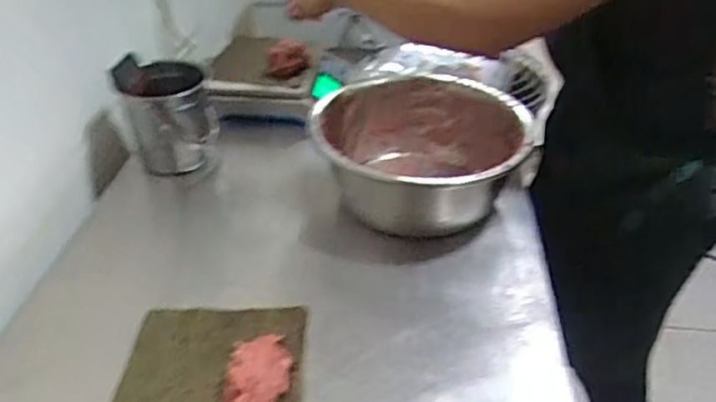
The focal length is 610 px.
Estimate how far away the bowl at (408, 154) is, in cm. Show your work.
Endpoints: (315, 146), (536, 146)
True size ≈ 30.6 cm
Apparent size = 536 - 315 = 221 px
Depth = focal length * true size / apparent size = 610 * 30.6 / 221 = 84.5 cm
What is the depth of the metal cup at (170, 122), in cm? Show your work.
Endpoints: (131, 53), (172, 175)
True size ≈ 19.9 cm
Apparent size = sqrt((172 - 131)^2 + (175 - 53)^2) = 129 px
Depth = focal length * true size / apparent size = 610 * 19.9 / 129 = 94.1 cm
